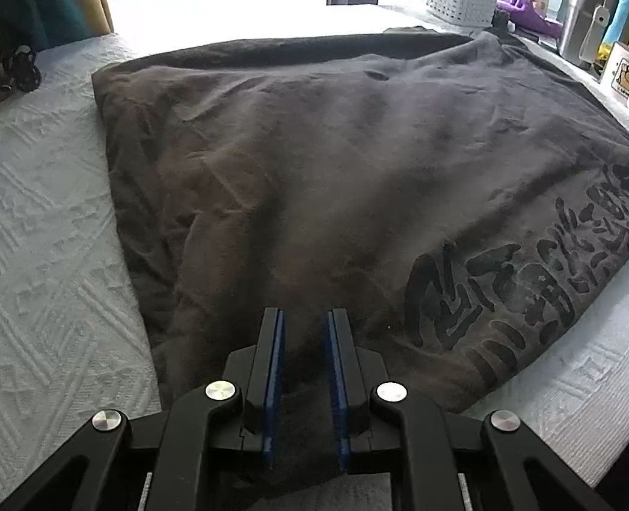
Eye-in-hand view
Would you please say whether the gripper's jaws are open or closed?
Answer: Open
Depth estimate for the white textured bedcover at pixel x=56, y=287, please.
Answer: approx. 0.147 m
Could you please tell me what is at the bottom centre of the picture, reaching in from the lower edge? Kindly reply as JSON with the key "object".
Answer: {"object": "black two-jaw robot gripper"}
I want to know how far the surface at x=349, y=446 is from the camera.
Answer: approx. 0.067 m
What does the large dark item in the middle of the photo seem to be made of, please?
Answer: Soft fabric
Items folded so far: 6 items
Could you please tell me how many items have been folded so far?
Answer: 6 items
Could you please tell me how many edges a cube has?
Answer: A cube has twelve edges.
